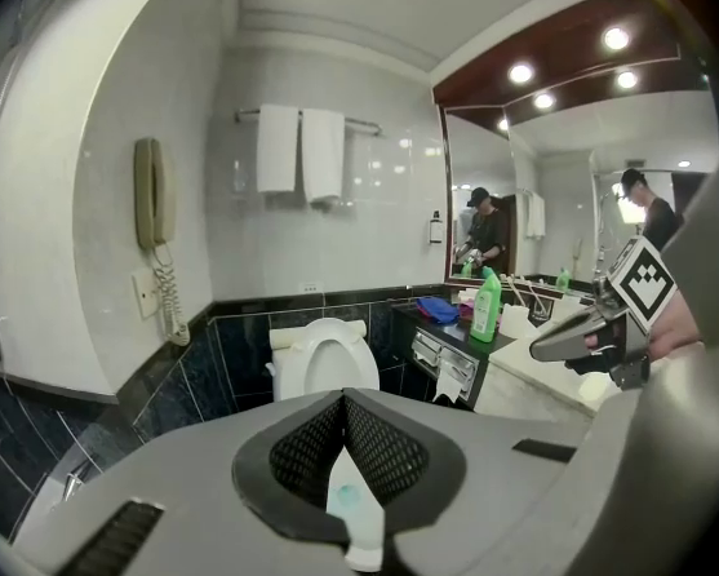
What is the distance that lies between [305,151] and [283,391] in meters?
0.861

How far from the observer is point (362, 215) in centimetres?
84.1

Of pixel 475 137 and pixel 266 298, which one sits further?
pixel 475 137

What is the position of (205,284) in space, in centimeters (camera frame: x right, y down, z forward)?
(-56.7, -1.5, 60.1)

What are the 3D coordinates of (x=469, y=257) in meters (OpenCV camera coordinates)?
(0.652, -0.181, 1.084)

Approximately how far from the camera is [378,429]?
2.86 inches

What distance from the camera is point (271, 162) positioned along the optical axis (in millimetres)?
576

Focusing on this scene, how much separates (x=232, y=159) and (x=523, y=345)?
1.234 metres

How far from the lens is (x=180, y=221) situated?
0.410m

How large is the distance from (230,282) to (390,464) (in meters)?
0.806

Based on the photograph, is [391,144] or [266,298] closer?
[266,298]

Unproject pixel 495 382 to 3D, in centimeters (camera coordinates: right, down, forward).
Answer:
(40.7, 27.8, 48.7)

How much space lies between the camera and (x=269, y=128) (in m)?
0.549

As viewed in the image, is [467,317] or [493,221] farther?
[493,221]

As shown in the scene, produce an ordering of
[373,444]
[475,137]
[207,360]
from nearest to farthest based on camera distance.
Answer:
[373,444] → [207,360] → [475,137]

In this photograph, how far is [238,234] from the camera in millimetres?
653

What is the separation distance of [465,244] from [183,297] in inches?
52.01

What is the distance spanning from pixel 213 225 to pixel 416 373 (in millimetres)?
1337

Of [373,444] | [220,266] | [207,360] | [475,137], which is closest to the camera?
[373,444]

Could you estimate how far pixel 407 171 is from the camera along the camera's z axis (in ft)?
2.931

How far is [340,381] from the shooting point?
67.0 centimetres

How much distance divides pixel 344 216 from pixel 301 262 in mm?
270

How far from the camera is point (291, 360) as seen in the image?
1.906ft
